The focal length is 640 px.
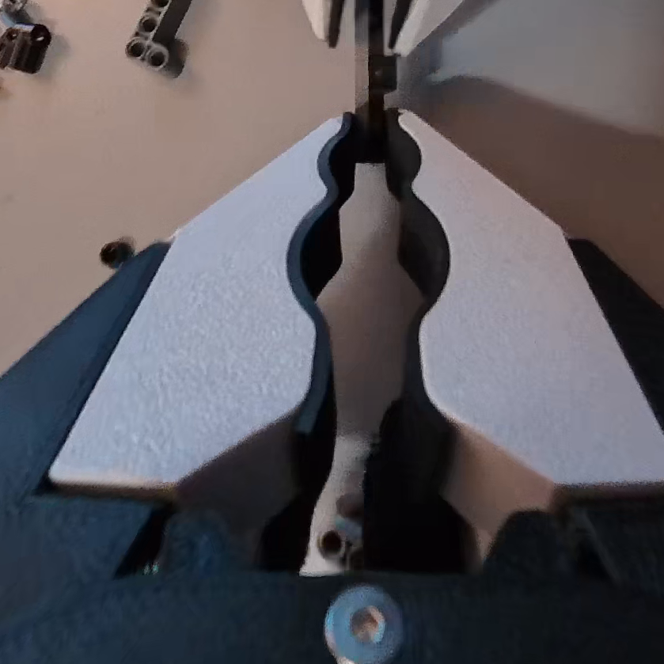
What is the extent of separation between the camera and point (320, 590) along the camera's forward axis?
57 mm

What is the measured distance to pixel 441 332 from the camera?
8.1 cm

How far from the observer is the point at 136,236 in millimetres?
181

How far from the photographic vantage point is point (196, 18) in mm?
173

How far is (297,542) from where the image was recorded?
0.547 feet

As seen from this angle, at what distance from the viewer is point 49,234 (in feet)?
0.63

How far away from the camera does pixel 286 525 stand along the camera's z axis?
0.17 meters

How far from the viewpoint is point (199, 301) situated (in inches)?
3.42
